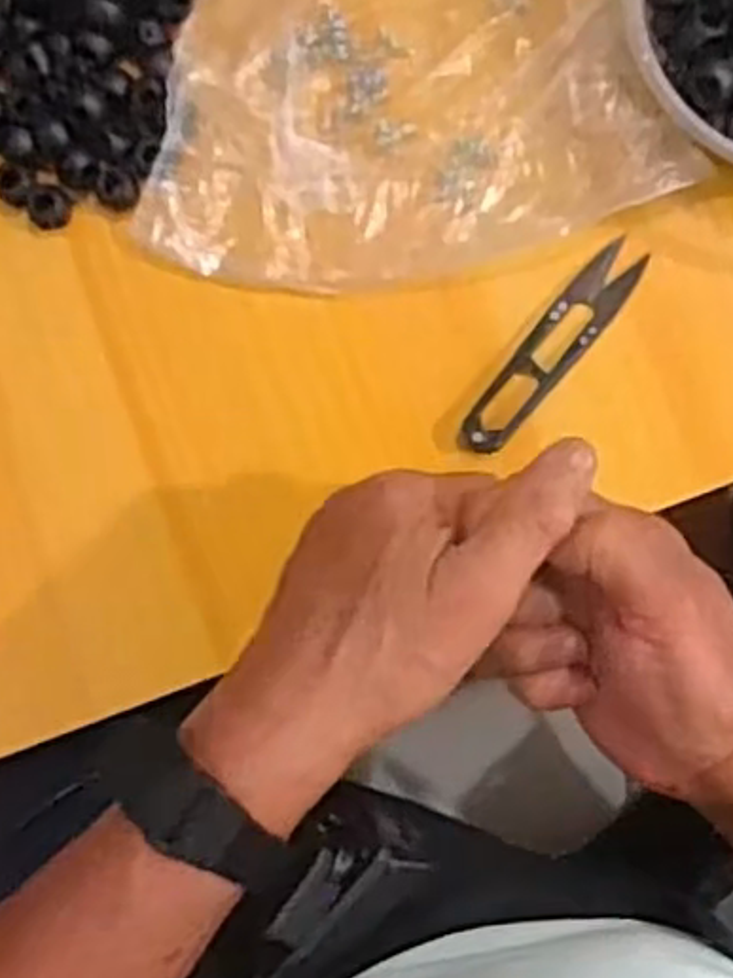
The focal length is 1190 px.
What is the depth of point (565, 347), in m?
0.471
